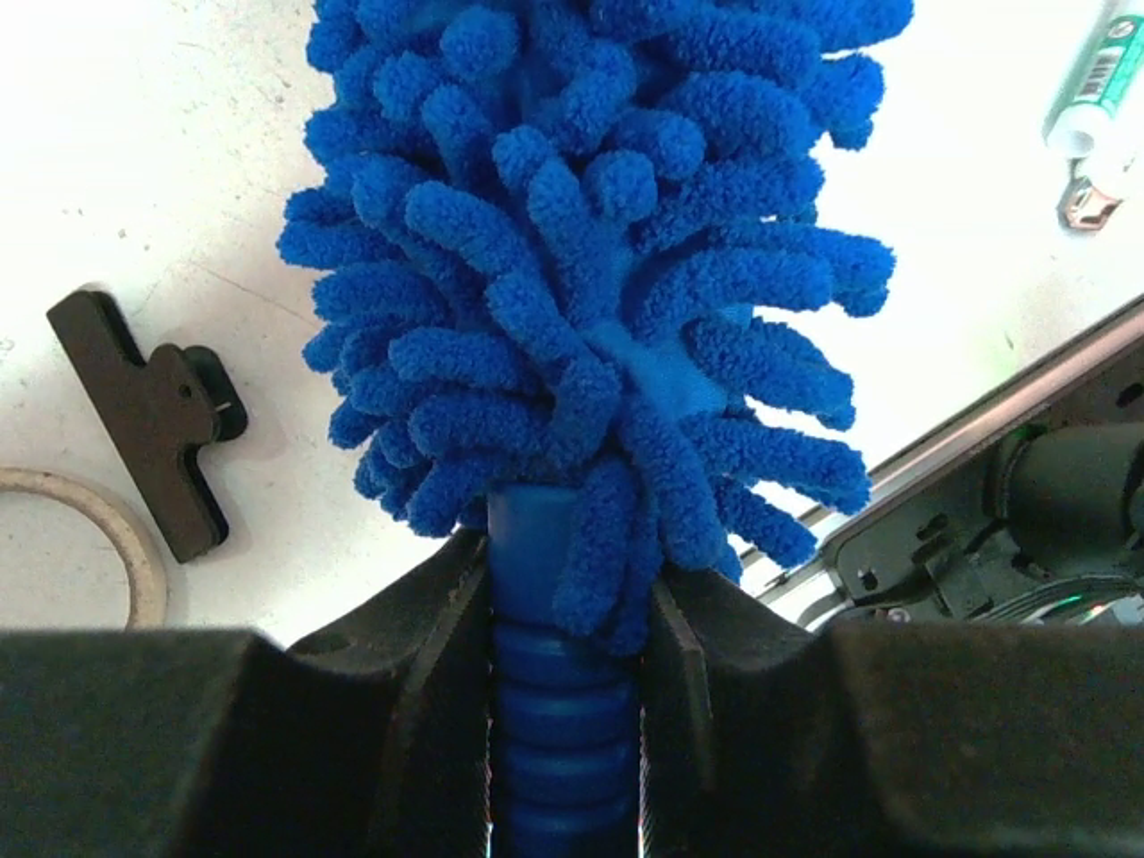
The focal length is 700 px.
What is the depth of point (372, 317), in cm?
10.2
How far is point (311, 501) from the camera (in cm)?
25.8
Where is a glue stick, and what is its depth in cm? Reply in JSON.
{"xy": [1082, 126], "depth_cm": 29.9}
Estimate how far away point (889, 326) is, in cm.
29.5
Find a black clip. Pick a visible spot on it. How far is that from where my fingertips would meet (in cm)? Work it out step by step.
Where the fingertips would meet: pixel (564, 512), depth ≈ 14.9 cm
Black clip: pixel (165, 406), depth ≈ 23.7 cm
Forward = object depth − fingertip depth = 23.7 − 14.9 = 8.8 cm
Right of the fingertips ≈ -13.6 cm
Down from the fingertips ≈ -2.5 cm
Distance = √(forward² + right² + down²) = √(8.8² + (-13.6)² + (-2.5)²) = 16.4 cm
